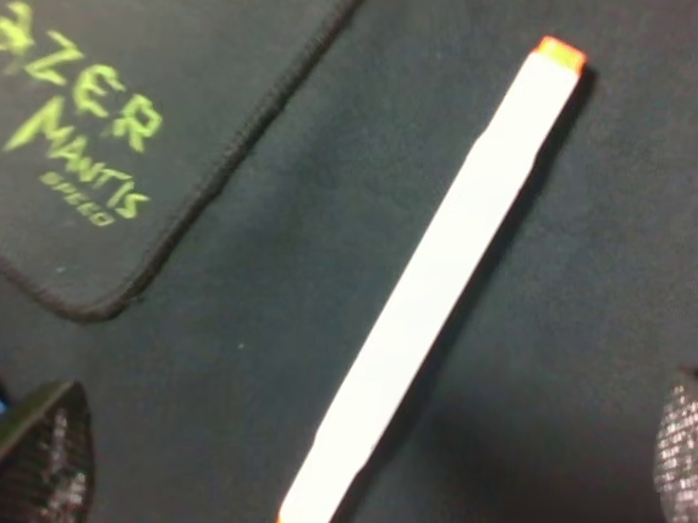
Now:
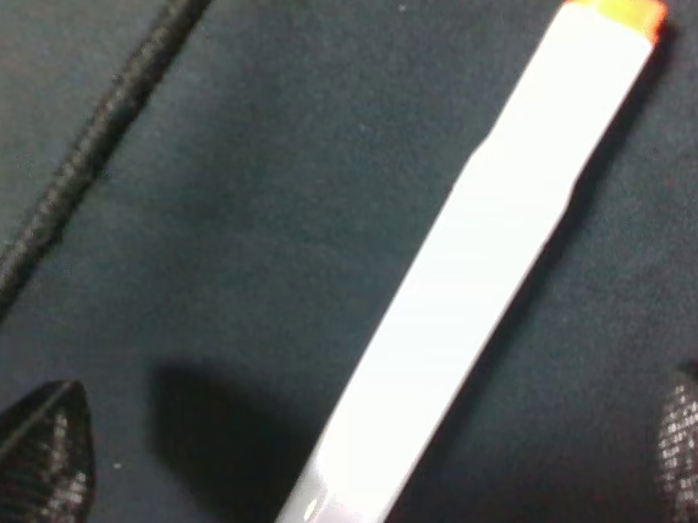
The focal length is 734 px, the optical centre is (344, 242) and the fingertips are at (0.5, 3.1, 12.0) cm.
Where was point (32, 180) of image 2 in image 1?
[211, 152]
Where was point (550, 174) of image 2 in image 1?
[516, 160]
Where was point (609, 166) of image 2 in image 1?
[556, 151]
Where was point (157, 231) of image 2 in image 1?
[282, 187]
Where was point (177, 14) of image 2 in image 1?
[309, 56]
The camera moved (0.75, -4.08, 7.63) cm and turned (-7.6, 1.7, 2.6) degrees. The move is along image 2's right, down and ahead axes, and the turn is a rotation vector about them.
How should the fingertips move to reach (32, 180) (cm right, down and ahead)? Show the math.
In image 1: (211, 152)
Lens distortion: small
Without the rotation = (211, 152) rotated by (7.6, -1.7, -2.6) degrees = (178, 57)
Shift in x = 178 − 32 = 146 px
Pixels from centre = 178 − 344 = -166 px
Depth = (focal length × move right − pixels from centre × move ahead) ÷ shift = (734 × 0.75 − (-166) × 7.63) ÷ 146 = (550.5 − (-1266.58)) ÷ 146 = 1817.08 ÷ 146 = 12.4 cm
Right of the camera = (x − centre x) × depth ÷ focal length = (32 − 344) × 12.4 ÷ 734 = -5.3 cm
Down from the camera = (y − centre y) × depth ÷ focal length = (180 − 242) × 12.4 ÷ 734 = -1.0 cm
Offset = (right, down, depth) − fingertips = (-5.3, -1.0, 12.4) − (0.5, 3.1, 12.0) = (-5.8, -4.1, 0.4) cm
Between the fingers? no
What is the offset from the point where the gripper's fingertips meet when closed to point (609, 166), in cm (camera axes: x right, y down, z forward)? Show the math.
In image 1: (556, 151)
Lens distortion: small
Without the rotation = (556, 151) rotated by (7.6, -1.7, -2.6) degrees = (531, 42)
Shift in y = 42 − 166 = -124 px
Pixels from centre = 42 − 242 = -200 px
Depth = (focal length × move down − pixels from centre × move ahead) ÷ shift = (734 × (-4.08) − (-200) × 7.63) ÷ (-124) = (-2994.72 − (-1526)) ÷ (-124) = -1468.72 ÷ (-124) = 11.8 cm
Right of the camera = (x − centre x) × depth ÷ focal length = (609 − 344) × 11.8 ÷ 734 = 4.3 cm
Down from the camera = (y − centre y) × depth ÷ focal length = (166 − 242) × 11.8 ÷ 734 = -1.2 cm
Offset = (right, down, depth) − fingertips = (4.3, -1.2, 11.8) − (0.5, 3.1, 12.0) = (3.8, -4.3, -0.2) cm
Between the fingers? no
